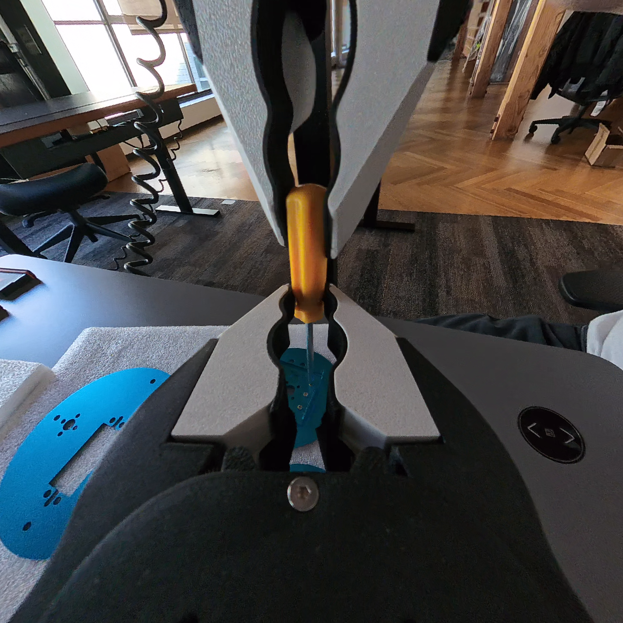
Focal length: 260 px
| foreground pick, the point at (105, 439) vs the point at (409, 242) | The point at (105, 439) |
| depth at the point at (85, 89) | 9.6 ft |
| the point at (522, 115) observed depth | 8.2 ft |
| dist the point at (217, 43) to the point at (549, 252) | 6.1 ft |
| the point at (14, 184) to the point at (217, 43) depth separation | 4.3 ft |
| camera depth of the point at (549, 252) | 4.6 ft |
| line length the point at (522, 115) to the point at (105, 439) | 12.2 ft |
